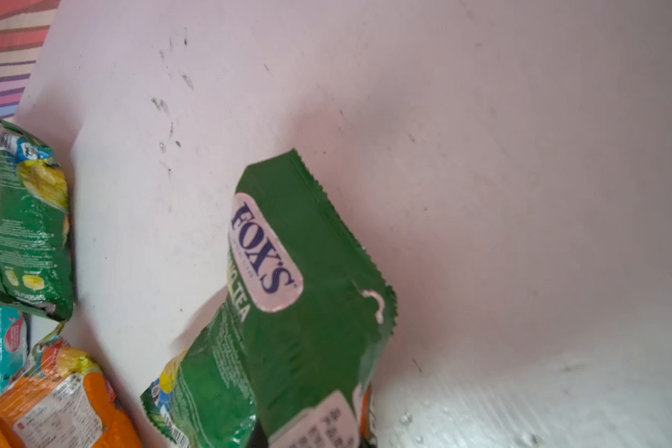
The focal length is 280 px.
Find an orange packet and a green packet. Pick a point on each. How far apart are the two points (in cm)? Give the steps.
Orange packet: pixel (57, 443), depth: about 19.1 cm
Green packet: pixel (21, 214), depth: about 20.9 cm
Gap in the image plane: about 15.5 cm
Depth gap = 20.9 - 19.1 = 1.8 cm
Straight-line distance = sqrt(gap in the image plane^2 + depth gap^2) = sqrt(15.5^2 + 1.8^2) = 15.6 cm
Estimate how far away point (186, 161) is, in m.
0.17
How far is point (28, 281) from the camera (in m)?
0.22
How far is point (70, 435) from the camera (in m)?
0.19
